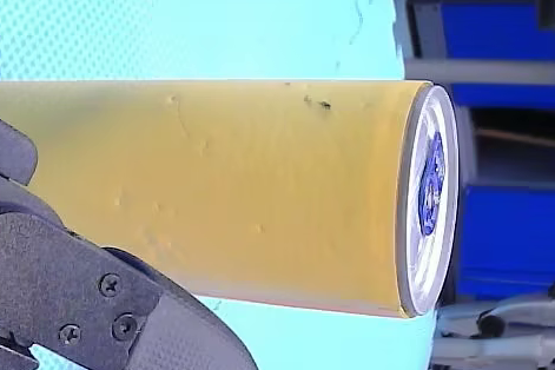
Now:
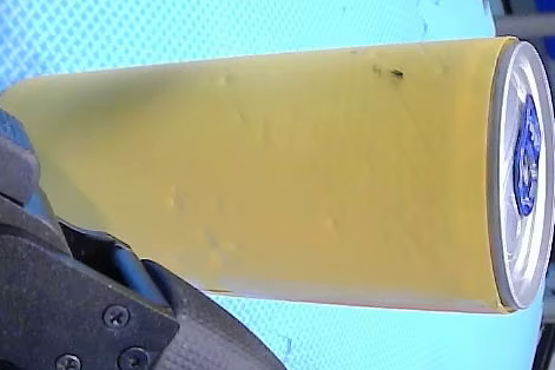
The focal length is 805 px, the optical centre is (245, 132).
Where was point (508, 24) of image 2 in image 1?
[417, 67]
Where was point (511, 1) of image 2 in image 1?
[422, 45]
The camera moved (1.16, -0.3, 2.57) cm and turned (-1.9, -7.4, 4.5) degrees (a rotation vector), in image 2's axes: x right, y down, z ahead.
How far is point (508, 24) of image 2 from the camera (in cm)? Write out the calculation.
Same point in image 1: (417, 67)
Lens distortion: too large to triangulate
Depth ~ 186.7 cm
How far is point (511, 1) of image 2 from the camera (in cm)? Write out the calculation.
Same point in image 1: (422, 45)
Lens distortion: too large to triangulate
Depth ~ 278.5 cm
